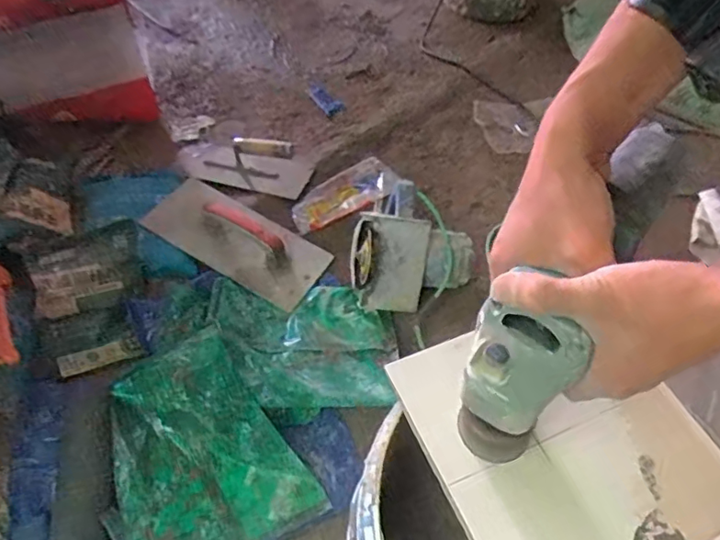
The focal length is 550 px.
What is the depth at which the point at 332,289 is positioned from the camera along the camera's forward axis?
0.96 meters

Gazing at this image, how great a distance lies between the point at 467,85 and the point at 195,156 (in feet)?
2.17

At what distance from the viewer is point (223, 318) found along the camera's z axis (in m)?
0.86

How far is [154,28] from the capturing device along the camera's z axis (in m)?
1.42

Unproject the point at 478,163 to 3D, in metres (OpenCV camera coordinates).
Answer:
(0.248, -0.223, 1.164)

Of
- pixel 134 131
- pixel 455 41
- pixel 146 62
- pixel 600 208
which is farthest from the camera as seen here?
pixel 455 41

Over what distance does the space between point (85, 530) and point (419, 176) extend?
825 mm

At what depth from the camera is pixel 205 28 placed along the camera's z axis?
149.8cm

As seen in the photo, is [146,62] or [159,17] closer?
[146,62]

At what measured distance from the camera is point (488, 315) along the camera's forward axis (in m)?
0.35

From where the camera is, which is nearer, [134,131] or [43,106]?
[43,106]

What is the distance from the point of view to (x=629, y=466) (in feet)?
1.42

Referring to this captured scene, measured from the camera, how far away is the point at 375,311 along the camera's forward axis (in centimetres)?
92.5

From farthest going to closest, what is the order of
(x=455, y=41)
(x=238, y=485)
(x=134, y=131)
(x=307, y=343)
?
(x=455, y=41) > (x=134, y=131) > (x=307, y=343) > (x=238, y=485)

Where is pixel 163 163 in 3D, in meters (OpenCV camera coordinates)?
(-0.425, -0.229, 1.192)

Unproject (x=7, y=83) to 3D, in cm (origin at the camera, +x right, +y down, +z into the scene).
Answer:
(-67.6, -35.9, 106.1)

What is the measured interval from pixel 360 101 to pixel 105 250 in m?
0.69

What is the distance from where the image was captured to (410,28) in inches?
58.22

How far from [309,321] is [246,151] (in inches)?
15.24

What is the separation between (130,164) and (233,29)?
1.838 feet

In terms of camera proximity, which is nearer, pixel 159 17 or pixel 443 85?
pixel 443 85

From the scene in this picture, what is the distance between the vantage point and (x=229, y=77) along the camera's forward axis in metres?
1.36

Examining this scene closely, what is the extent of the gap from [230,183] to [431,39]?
0.72 metres
